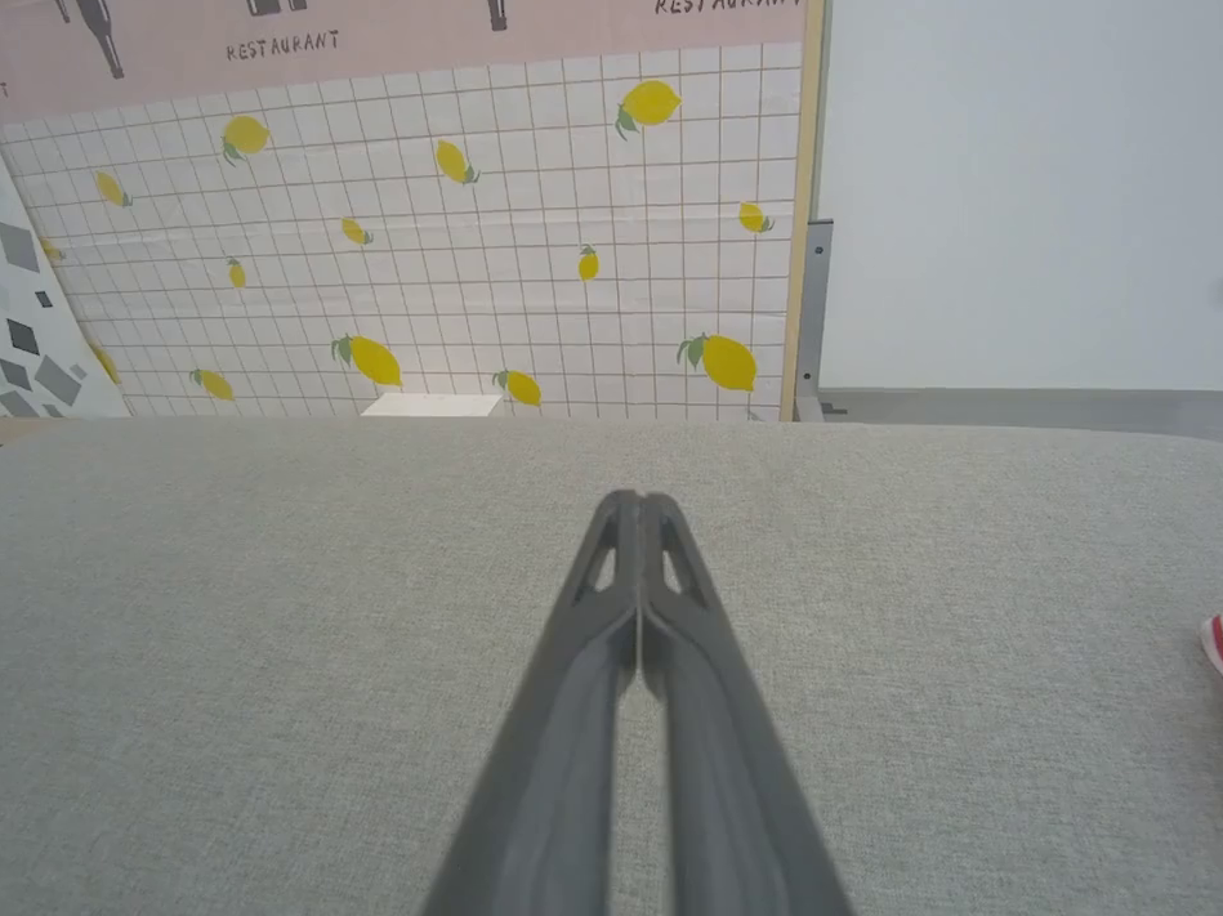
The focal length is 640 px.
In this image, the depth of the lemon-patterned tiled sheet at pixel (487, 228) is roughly 93.4 cm.
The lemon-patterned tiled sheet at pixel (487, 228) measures 48.1 cm across.
